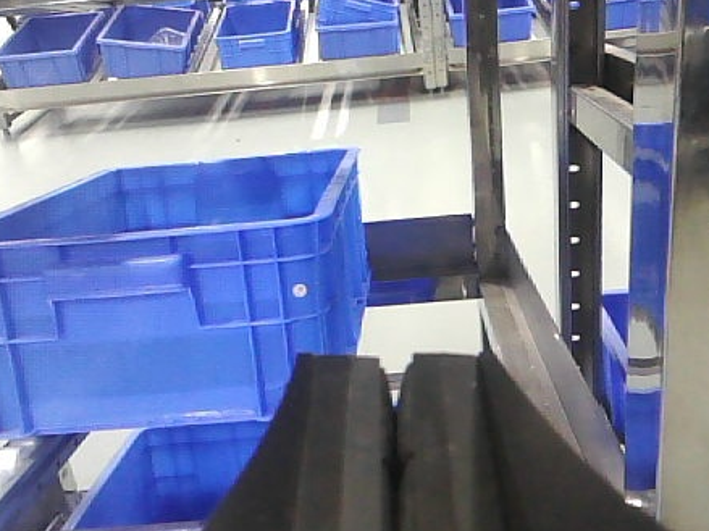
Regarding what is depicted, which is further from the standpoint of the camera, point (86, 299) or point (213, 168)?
point (213, 168)

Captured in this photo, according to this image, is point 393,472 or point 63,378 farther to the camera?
point 63,378

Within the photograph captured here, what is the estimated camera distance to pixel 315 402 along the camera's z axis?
101 mm

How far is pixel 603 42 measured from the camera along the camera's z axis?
2.737 feet

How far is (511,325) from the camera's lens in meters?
0.836

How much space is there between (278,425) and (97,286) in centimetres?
54.7

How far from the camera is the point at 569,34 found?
82.7 cm

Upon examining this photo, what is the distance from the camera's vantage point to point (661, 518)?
0.260 m

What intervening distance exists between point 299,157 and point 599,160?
371mm

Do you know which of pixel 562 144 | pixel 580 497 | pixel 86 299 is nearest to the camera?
pixel 580 497

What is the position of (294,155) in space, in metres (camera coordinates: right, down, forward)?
(-0.077, -0.141, 1.023)

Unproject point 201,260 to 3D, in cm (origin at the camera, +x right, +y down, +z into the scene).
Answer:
(-11.3, -0.4, 60.0)

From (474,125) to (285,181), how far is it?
24.0 centimetres

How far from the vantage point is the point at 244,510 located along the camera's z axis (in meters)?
0.083

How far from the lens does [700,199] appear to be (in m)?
0.206

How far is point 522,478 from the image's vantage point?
84 mm

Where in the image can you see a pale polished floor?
(414, 162)

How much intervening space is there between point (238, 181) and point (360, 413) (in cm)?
90.7
